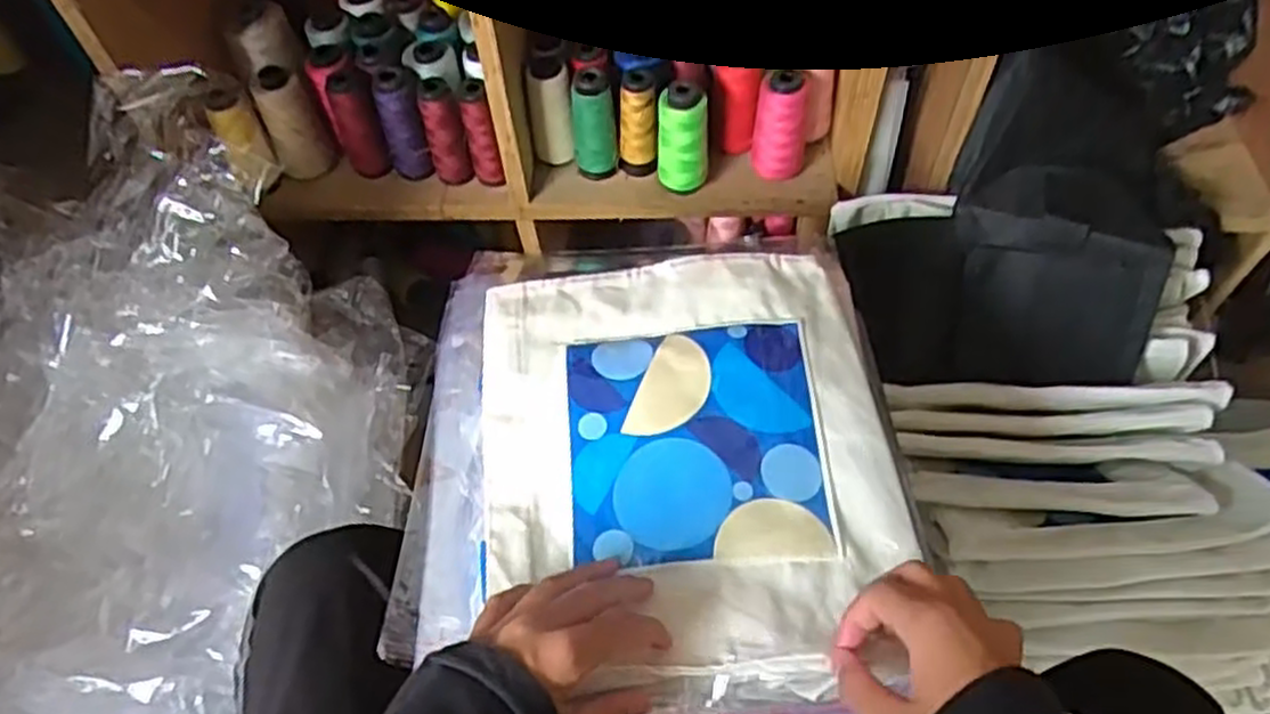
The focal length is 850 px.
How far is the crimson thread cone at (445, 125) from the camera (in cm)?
86.7
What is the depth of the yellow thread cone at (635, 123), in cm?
85.4
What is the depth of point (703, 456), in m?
0.505
